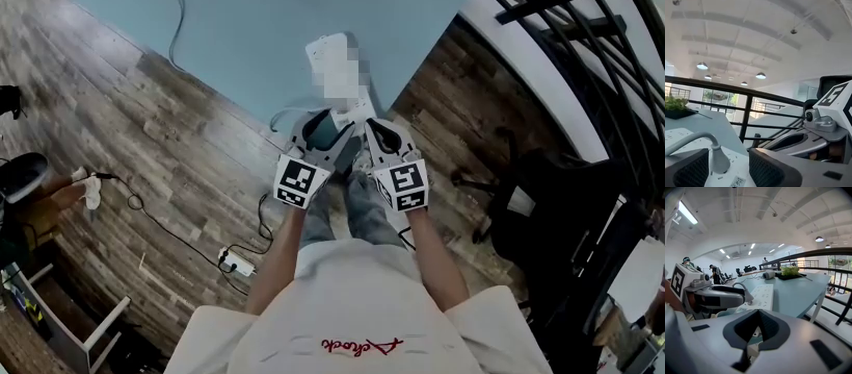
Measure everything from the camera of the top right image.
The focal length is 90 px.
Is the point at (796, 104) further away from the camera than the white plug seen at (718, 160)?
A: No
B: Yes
B
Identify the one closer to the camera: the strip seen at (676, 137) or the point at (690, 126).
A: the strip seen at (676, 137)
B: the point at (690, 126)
A
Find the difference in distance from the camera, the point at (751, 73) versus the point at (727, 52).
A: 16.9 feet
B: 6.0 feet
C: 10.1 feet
B
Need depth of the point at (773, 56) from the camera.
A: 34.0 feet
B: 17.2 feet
B
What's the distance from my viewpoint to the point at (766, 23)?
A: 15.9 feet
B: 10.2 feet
B
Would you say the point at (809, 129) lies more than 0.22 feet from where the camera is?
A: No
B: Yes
B
